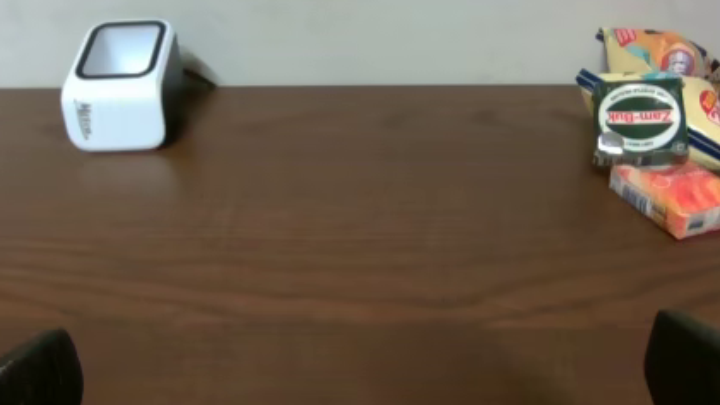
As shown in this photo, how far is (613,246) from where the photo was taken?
15.00 inches

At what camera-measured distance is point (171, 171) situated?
18.62 inches

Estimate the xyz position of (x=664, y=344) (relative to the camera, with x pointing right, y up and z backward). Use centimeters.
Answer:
(4.9, -2.3, -9.0)

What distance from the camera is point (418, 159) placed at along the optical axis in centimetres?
48.1

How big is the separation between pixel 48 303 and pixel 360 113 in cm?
32.6

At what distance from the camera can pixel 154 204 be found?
43.2cm

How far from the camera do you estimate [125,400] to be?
0.289 meters

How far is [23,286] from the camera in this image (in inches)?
14.16

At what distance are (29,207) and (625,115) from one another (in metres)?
0.465

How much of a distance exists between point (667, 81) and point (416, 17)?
0.248 metres

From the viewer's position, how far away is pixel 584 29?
0.570m

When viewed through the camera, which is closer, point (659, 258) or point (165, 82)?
point (659, 258)

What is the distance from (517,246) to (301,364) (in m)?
0.169

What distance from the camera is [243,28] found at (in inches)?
22.68

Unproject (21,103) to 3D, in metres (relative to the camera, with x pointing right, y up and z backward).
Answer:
(-0.372, 0.109, -0.595)

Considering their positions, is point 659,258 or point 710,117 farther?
point 710,117

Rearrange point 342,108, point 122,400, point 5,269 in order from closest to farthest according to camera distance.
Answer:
1. point 122,400
2. point 5,269
3. point 342,108

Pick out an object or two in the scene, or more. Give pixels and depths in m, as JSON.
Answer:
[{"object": "orange packet", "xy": [679, 199], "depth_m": 0.380}, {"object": "round dark-labelled packet", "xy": [645, 122], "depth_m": 0.413}]
